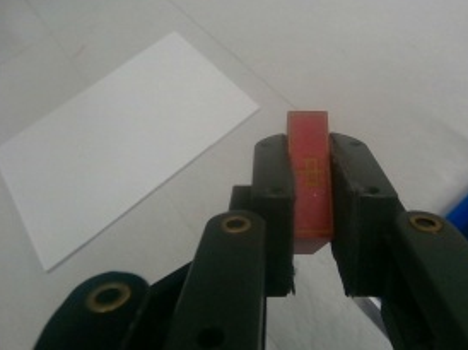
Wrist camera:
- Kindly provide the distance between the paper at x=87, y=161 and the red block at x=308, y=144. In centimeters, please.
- 18.3 cm
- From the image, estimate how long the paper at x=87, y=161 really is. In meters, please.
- 0.149 m
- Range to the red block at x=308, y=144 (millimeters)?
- 99 mm
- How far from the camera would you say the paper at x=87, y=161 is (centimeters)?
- 23.1 cm
